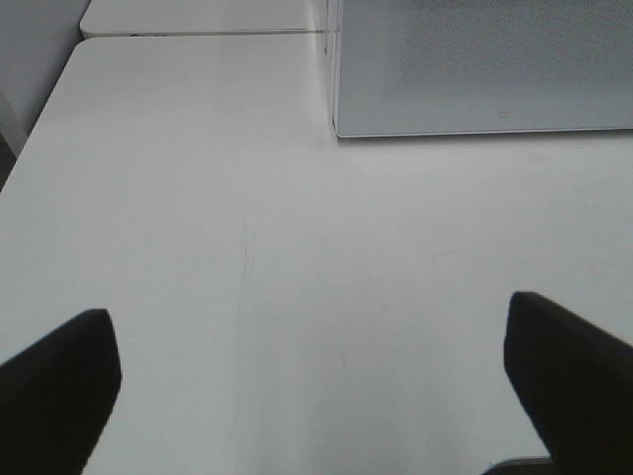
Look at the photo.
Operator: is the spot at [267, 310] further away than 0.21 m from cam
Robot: yes
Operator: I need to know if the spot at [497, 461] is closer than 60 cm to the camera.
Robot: yes
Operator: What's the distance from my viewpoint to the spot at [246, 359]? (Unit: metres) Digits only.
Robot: 0.40
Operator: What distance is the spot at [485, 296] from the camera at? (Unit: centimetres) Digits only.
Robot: 44
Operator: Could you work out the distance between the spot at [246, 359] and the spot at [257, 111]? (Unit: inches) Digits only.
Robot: 13
